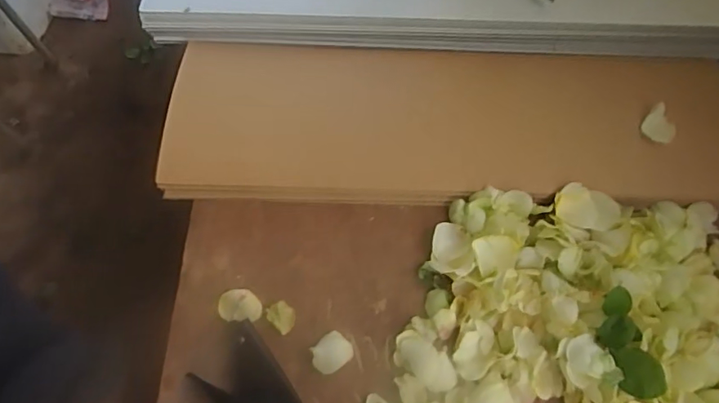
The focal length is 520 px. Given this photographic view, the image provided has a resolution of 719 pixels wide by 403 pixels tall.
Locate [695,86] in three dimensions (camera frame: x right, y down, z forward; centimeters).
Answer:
(41.1, -14.1, 61.4)

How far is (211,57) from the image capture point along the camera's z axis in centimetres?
66.0

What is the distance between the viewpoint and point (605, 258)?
53.3 cm

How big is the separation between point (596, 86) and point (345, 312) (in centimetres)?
40.9

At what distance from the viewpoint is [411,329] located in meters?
0.521

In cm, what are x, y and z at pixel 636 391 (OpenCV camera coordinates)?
(25.4, 17.4, 46.9)

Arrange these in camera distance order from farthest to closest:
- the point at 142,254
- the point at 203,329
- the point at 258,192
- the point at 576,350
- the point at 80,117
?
the point at 80,117, the point at 142,254, the point at 258,192, the point at 203,329, the point at 576,350

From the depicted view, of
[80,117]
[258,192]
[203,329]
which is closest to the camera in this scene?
[203,329]

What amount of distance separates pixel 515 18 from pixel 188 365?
1.822 feet

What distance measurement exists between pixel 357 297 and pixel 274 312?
0.287 feet

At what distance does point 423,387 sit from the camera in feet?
1.644

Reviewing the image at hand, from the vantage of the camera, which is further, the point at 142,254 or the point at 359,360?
the point at 142,254

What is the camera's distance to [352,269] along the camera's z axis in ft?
1.855

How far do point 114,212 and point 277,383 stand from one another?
1007 millimetres

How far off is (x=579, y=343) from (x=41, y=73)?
62.11 inches

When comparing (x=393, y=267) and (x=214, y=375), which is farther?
(x=393, y=267)

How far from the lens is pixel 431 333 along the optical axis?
524 mm

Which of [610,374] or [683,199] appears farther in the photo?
[683,199]

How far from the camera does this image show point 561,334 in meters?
0.500

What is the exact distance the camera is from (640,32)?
2.152 ft

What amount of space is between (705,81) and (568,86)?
172mm

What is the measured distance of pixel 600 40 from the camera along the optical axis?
657 millimetres

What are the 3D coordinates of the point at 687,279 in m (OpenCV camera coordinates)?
(0.327, 0.078, 0.506)
